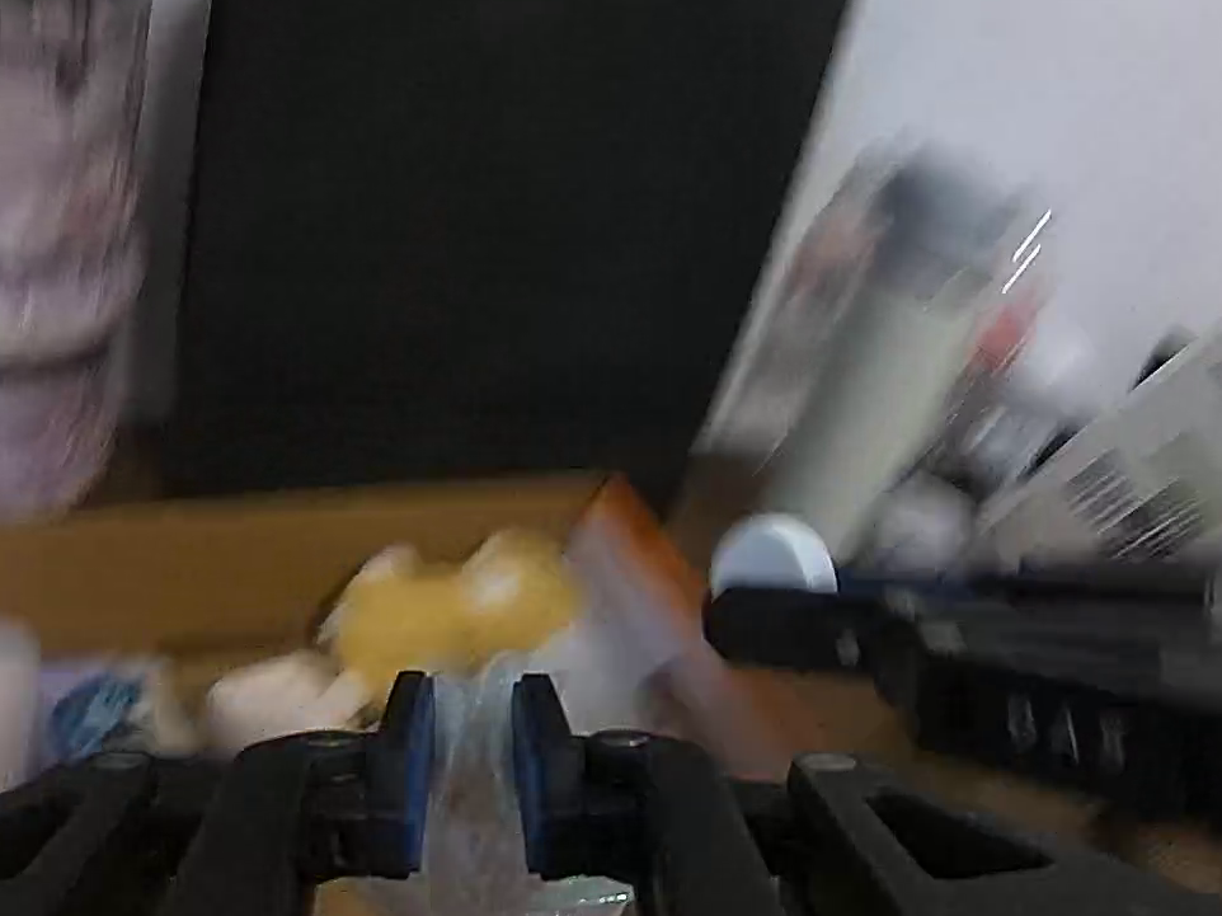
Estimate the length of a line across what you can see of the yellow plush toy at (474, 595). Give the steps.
Physical size ~ 10.2 cm
Endpoints: (322, 644), (567, 566)
Size in pixels = sqrt((567 - 322)**2 + (644 - 566)**2) = 257 px
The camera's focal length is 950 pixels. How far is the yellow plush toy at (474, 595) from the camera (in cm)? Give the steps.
Depth = focal length * physical size / size in pixels = 950 * 10.2 / 257 = 37.7 cm
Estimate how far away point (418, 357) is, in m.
0.411
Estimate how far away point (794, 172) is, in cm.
38.2
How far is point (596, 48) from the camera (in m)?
0.348
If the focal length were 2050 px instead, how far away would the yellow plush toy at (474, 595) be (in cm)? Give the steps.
Depth = focal length * physical size / size in pixels = 2050 * 10.2 / 257 = 81.4 cm
